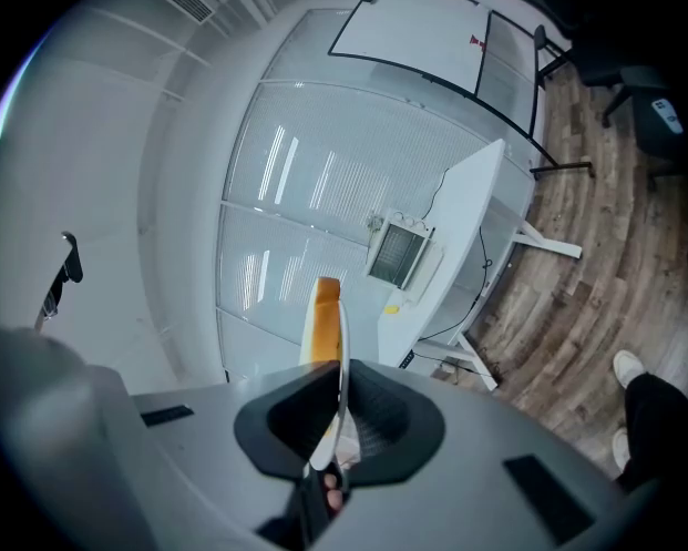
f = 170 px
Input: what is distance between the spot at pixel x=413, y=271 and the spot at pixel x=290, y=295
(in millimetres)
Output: 1023
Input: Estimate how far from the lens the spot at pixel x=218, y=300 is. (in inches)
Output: 63.4
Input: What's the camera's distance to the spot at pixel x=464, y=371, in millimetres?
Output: 1084
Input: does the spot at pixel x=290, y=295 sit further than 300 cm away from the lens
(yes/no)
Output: no
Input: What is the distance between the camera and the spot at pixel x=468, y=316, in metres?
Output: 1.238
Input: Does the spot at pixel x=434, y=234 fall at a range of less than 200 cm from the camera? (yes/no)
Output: yes
